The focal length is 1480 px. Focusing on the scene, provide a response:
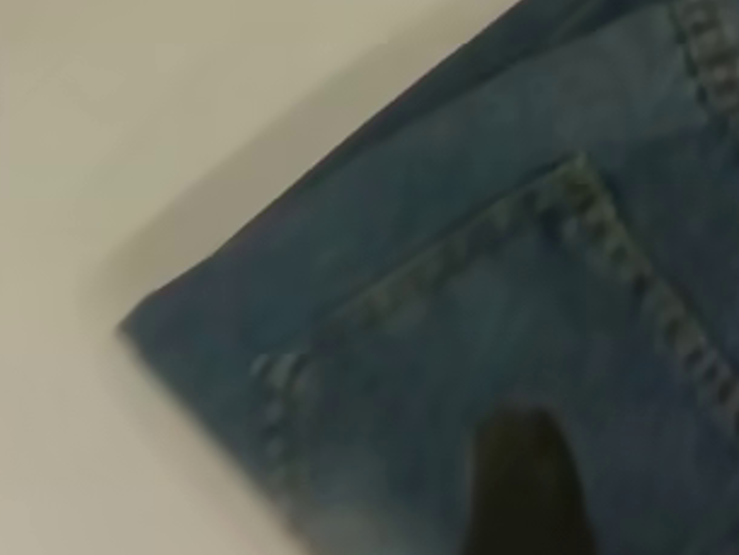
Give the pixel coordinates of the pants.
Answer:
[674, 381]

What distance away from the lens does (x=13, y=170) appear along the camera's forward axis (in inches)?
17.05

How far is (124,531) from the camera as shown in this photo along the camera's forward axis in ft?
1.347

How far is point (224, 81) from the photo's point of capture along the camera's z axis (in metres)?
0.431

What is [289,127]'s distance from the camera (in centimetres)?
42.7

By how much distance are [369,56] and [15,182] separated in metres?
0.110

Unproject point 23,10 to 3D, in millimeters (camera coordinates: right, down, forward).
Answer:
(-105, -81, 443)

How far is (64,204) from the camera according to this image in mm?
430

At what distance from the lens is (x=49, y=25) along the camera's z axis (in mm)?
440

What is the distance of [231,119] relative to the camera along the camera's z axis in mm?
429

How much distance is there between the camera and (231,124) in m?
0.429

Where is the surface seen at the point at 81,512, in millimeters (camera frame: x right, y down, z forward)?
(-79, 65, 413)

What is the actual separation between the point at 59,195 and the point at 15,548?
0.329ft
